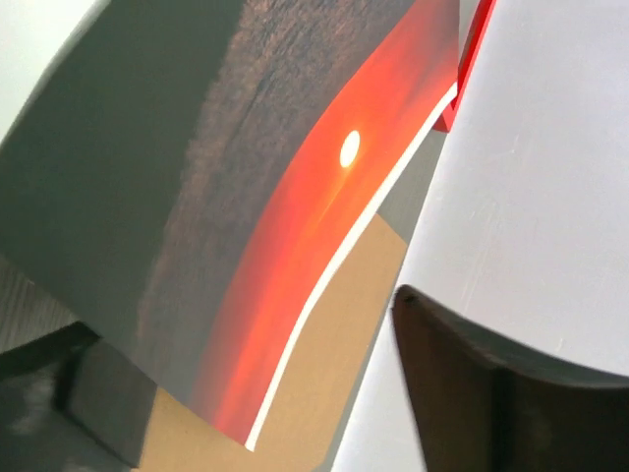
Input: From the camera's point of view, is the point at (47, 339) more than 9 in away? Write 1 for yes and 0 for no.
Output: 0
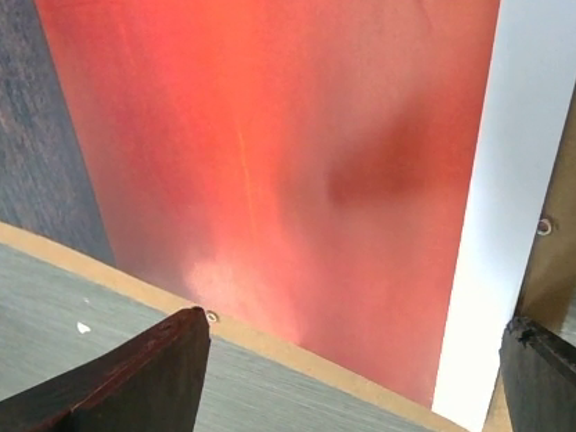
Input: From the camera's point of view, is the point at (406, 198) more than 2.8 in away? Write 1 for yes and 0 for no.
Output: 1
